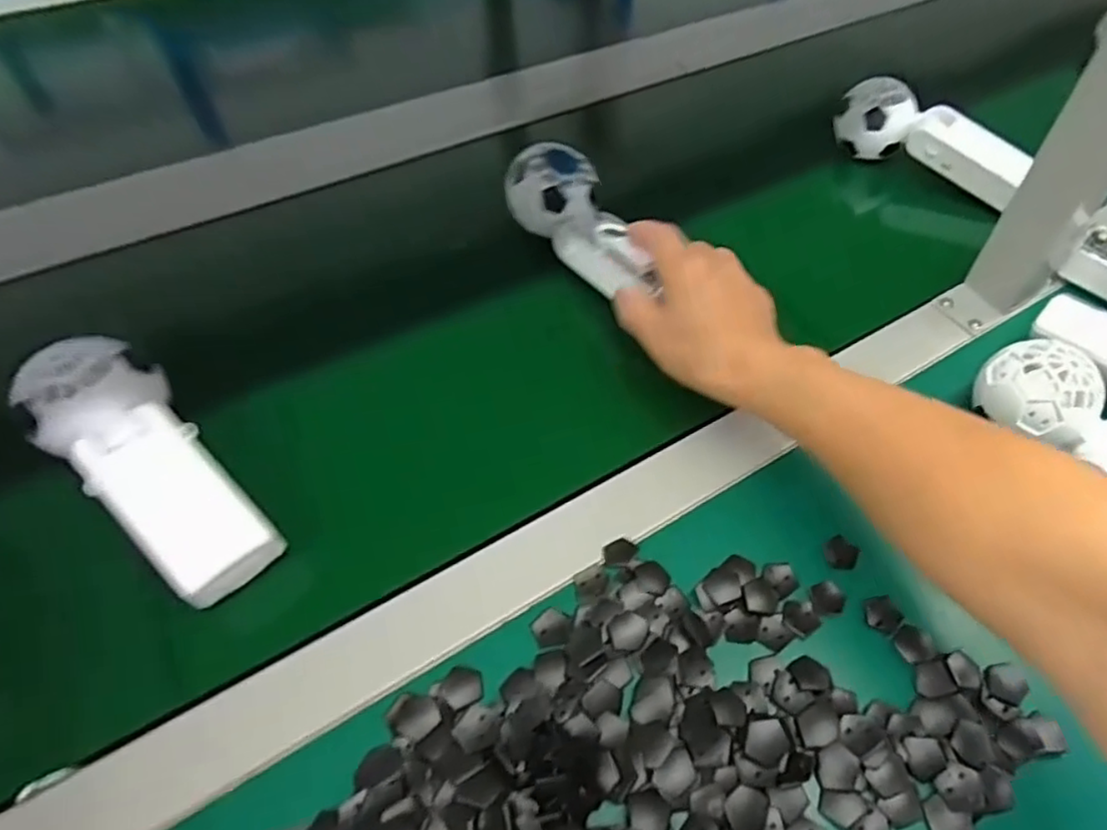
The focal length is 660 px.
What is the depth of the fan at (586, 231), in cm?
44.5
